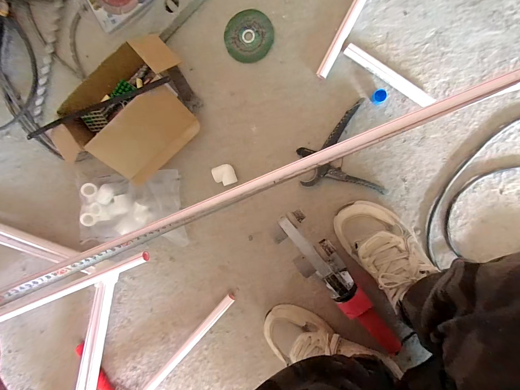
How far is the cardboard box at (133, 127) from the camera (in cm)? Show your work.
Edge pixels: (64, 159), (176, 55)
True size parallel to the image plane ≈ 29.0 cm
Size in pixels = √((176 - 64)² + (159 - 55)²) = 153 px
Focal length ≈ 250 px
Depth = focal length × true size / size in pixels = 250 × 29.0 / 153 = 47.4 cm
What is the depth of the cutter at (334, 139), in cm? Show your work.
Edge pixels: (361, 98), (362, 185)
True size parallel to the image plane ≈ 17.0 cm
Size in pixels = √((362 - 361)² + (185 - 98)²) = 87 px
Depth = focal length × true size / size in pixels = 250 × 17.0 / 87 = 48.9 cm
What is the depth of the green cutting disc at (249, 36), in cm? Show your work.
Edge pixels: (249, 8), (249, 63)
True size parallel to the image plane ≈ 10.6 cm
Size in pixels = 63 - 8 = 55 px
Depth = focal length × true size / size in pixels = 250 × 10.6 / 55 = 48.2 cm
